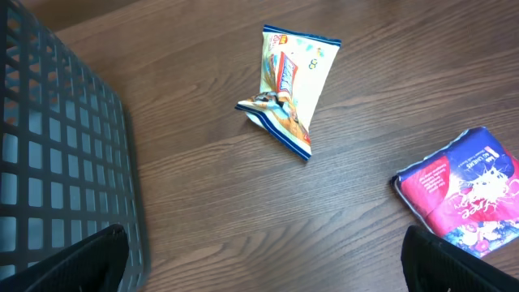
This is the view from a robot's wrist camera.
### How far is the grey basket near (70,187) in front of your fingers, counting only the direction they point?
Something like 15.6 cm.

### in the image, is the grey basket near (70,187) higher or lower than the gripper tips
In the image, the grey basket near (70,187) appears higher than the gripper tips.

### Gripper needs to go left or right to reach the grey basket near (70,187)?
Left, no doubt.

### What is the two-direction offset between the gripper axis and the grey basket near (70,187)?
You'd move 19.8 cm left and 8.7 cm down.

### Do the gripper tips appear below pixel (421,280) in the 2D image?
No.

